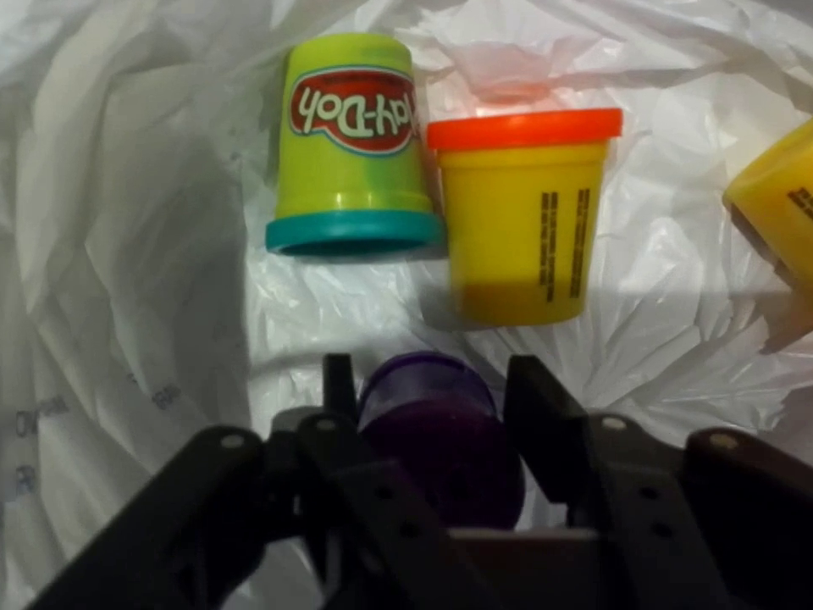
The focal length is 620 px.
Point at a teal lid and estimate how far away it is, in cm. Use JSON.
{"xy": [348, 231], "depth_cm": 15.6}
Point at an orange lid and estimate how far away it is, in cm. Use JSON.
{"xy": [559, 128], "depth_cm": 15.0}
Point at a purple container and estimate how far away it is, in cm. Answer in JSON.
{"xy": [431, 426], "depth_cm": 14.8}
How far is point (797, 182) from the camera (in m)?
0.162
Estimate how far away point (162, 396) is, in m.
0.202
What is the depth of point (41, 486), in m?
0.139
